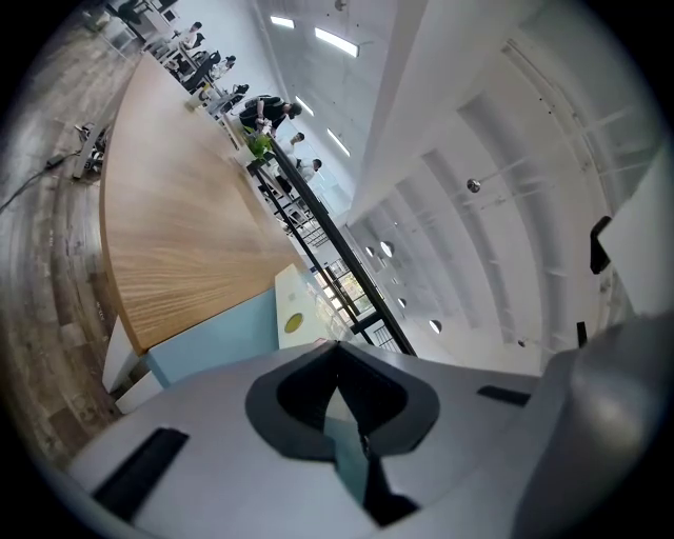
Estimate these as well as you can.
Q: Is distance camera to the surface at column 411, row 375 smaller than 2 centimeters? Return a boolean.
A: false
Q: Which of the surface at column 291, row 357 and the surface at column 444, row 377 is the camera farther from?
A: surface at column 291, row 357
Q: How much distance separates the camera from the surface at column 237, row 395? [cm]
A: 4.5
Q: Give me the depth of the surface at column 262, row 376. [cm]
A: 6.0
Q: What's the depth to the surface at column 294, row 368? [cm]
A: 6.9
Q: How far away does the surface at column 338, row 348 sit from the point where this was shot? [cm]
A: 9.8
